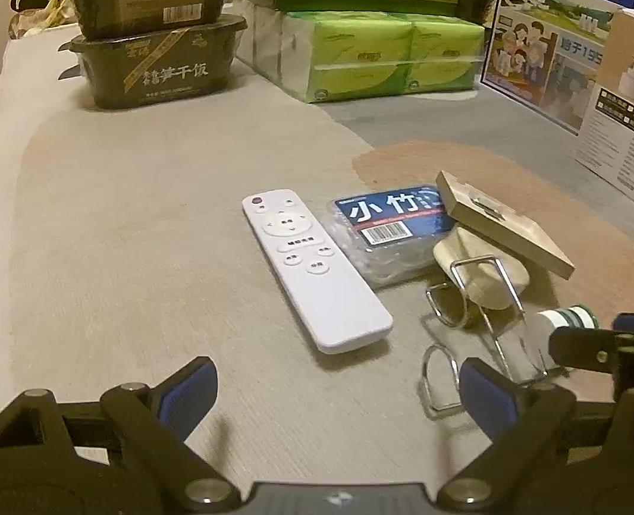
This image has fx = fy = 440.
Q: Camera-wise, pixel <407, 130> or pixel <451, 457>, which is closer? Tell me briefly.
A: Pixel <451, 457> is closer.
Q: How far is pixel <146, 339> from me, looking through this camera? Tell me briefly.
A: 8.4in, roughly.
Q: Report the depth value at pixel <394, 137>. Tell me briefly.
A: I'd say 16.3in.
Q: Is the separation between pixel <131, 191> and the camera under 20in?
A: Yep
